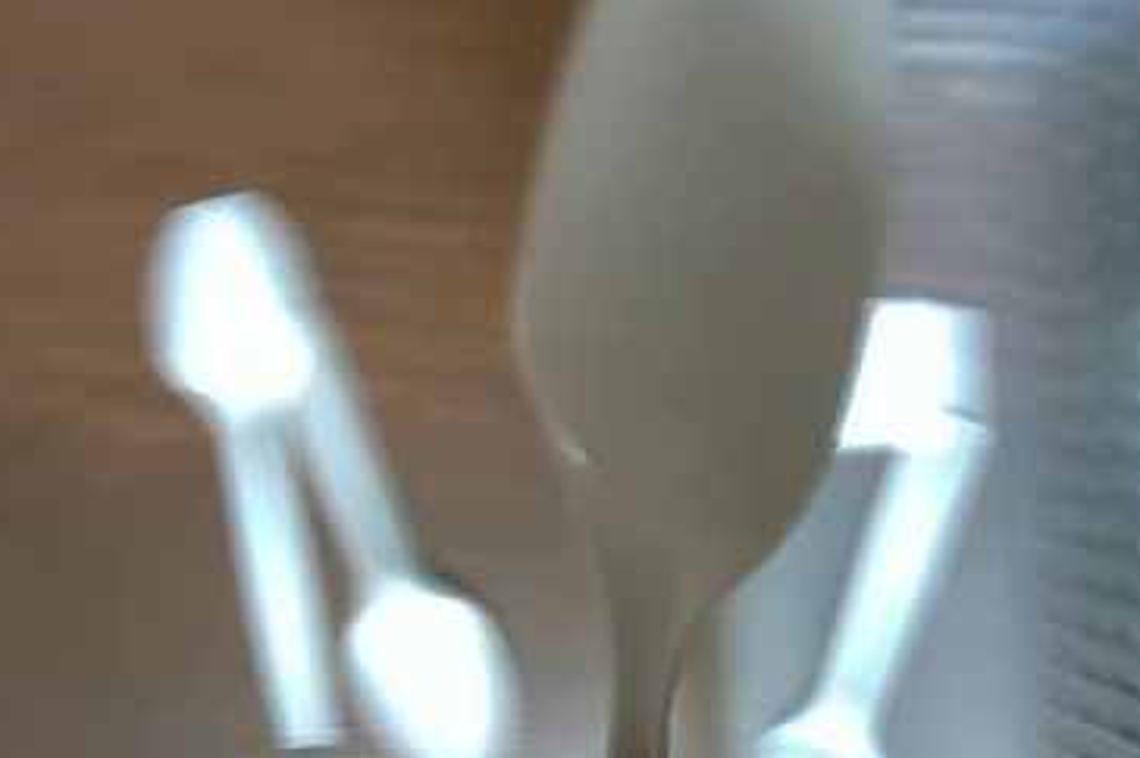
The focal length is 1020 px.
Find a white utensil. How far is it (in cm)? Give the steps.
Location: (230, 346)
Edge pixels: (203, 203), (308, 744)
Size in the image = √((308 − 203)² + (744 − 203)²) = 551 px
Real size ≈ 16.9 cm
Distance from the camera = focal length × real size / size in the image = 1020 × 16.9 / 551 = 31.3 cm
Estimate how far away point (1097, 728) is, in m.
0.344
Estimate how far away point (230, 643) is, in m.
0.313
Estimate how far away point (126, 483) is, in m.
0.308
